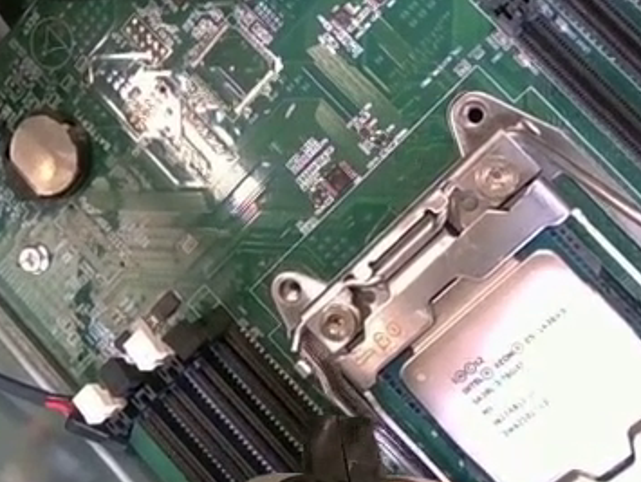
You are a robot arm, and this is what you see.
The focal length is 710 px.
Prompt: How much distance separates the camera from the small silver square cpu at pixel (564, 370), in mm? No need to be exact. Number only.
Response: 146

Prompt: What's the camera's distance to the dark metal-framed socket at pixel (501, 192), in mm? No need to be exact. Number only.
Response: 145

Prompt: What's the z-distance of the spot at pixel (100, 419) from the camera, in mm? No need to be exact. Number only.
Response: 164

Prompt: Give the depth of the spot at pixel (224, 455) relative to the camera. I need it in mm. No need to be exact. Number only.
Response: 174

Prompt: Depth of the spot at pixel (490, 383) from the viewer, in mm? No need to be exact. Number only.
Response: 150

